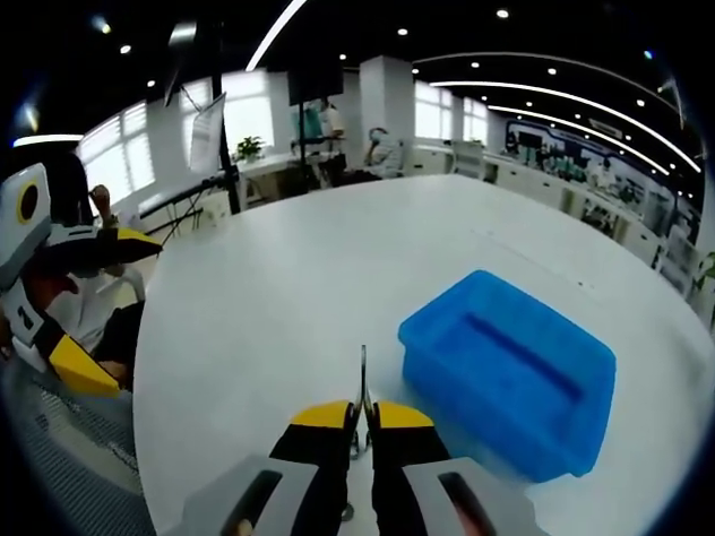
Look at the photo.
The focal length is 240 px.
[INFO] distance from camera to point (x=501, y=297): 7.6 in
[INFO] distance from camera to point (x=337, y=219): 18.6 in
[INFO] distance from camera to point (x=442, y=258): 13.1 in
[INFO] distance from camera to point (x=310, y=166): 81.1 in
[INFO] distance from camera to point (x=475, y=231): 16.5 in
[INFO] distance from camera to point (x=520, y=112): 155.6 in
